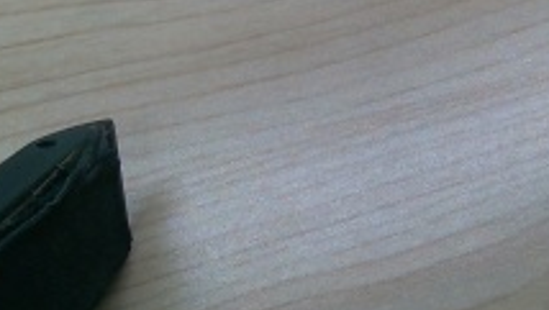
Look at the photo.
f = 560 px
So how far away from us is the point at x=488, y=121 in this picture? (Unit: centimeters) No need to be exact. Number only.
10
depth of the point at x=52, y=116
(Unit: centimeters) No need to be exact. Number only.
11
Give me the depth of the point at x=206, y=221. (Unit: centimeters) No need to be exact. Number only.
10
Give me the range from the camera to the point at x=339, y=67. (Unit: centimeters) No need to be exact. Number only.
11
What's the camera's distance to the point at x=327, y=103? (Unit: centimeters) No need to be exact. Number only.
11
